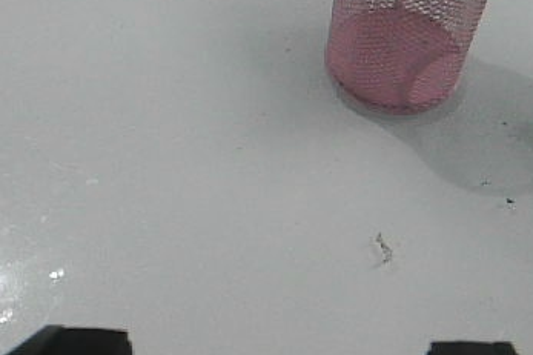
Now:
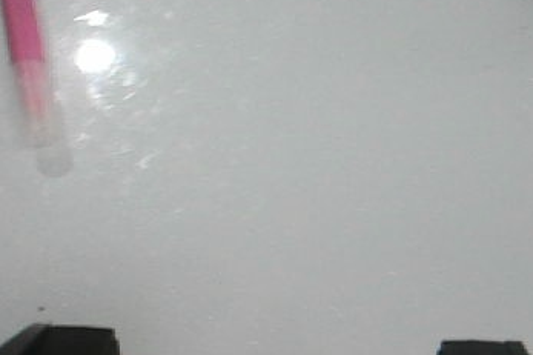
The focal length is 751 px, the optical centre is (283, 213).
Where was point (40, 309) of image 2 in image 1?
out of view
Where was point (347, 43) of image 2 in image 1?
[119, 156]
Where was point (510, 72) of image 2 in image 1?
[258, 150]
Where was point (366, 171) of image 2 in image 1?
[151, 252]
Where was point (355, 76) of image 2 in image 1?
[129, 179]
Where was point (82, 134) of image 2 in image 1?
out of view
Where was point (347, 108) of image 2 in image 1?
[127, 206]
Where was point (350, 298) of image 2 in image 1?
out of view
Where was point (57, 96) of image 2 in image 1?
out of view
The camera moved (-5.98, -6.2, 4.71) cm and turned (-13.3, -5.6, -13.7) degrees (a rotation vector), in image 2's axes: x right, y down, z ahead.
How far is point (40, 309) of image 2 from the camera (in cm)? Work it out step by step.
Match in image 1: out of view, so can't triangulate
Depth by eye: about 31.3 cm
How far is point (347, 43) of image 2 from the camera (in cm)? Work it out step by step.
Match in image 1: (119, 156)
Lens distortion: small
Without the rotation = (119, 156) rotated by (13.3, 5.6, 13.7) degrees = (228, -52)
Shift in x = 228 - 347 = -119 px
Pixels from centre = 228 - 283 = -55 px
Depth = (focal length * move right - pixels from centre * move ahead) / shift = (751 * (-5.98) - (-55) * 4.71) / (-119) = (-4490.98 - (-259.05)) / (-119) = -4231.93 / (-119) = 35.6 cm
